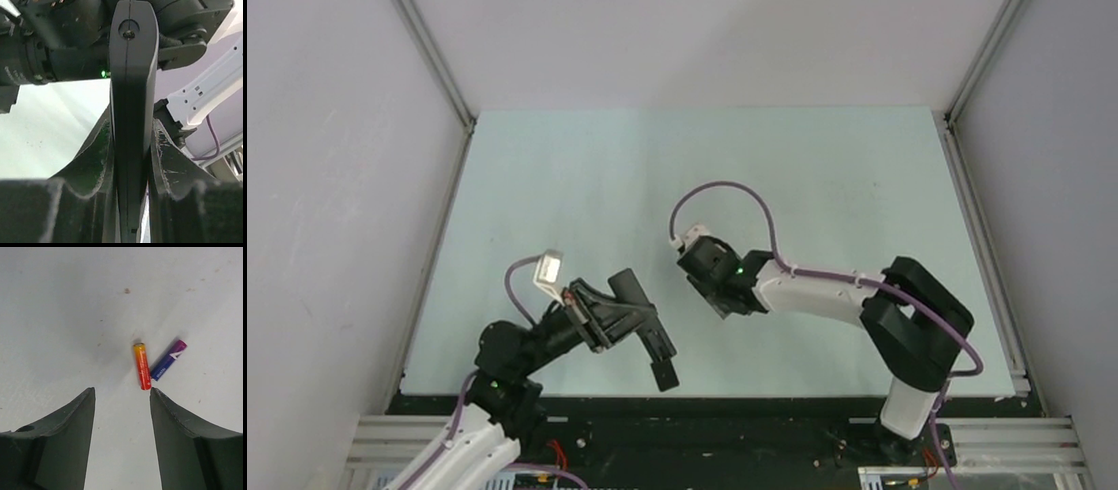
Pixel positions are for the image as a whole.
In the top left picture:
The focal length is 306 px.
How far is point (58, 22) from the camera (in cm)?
18.9
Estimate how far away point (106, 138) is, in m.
0.115
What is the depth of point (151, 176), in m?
0.091
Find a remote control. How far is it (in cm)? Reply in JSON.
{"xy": [134, 85], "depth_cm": 8.8}
